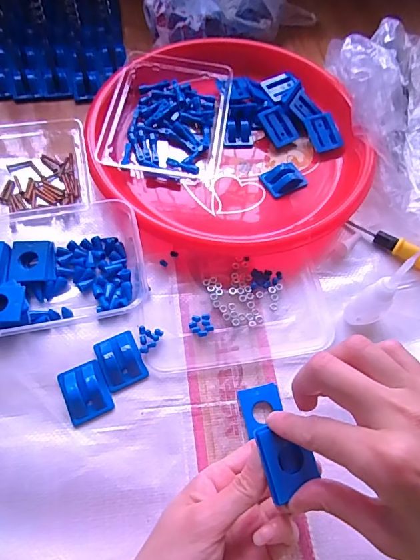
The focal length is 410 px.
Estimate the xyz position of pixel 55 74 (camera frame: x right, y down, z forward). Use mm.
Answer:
(-186, -248, 490)

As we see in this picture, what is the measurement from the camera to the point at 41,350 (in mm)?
345

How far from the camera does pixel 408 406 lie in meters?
0.192

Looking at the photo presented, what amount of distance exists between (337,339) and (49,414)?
0.817ft

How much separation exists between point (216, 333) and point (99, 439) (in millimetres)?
126

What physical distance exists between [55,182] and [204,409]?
0.279 metres

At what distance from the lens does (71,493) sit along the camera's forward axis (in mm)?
293

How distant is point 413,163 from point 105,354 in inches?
13.95

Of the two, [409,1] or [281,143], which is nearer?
[281,143]

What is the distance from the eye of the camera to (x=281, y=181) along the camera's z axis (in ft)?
1.397

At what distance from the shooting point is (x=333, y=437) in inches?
7.92

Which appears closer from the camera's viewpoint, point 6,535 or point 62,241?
point 6,535

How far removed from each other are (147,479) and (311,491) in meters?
0.129

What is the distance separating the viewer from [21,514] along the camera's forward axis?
287 millimetres

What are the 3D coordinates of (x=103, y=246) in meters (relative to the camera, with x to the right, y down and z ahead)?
(-0.102, -0.032, 0.387)

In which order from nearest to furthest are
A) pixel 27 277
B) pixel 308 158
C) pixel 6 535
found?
pixel 6 535, pixel 27 277, pixel 308 158

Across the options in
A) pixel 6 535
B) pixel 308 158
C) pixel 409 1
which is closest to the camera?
pixel 6 535

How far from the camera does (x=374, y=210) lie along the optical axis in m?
0.442

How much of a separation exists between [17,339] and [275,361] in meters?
0.224

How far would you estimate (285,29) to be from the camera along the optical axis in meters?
0.589

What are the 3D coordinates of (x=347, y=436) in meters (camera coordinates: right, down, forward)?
(0.067, 0.076, 0.197)

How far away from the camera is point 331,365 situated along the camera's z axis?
211 mm

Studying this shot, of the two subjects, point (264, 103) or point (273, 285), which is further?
point (264, 103)
